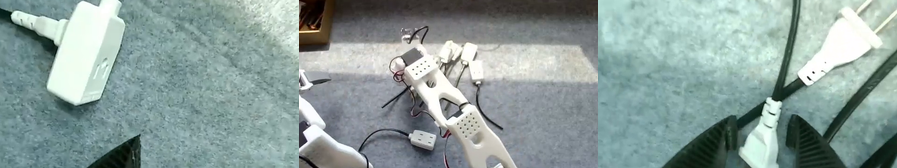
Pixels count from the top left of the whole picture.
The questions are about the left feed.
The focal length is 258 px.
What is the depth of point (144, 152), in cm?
16.4
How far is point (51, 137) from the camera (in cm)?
16.4
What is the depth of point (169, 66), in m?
0.15
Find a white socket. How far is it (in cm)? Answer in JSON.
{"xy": [86, 45], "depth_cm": 12.3}
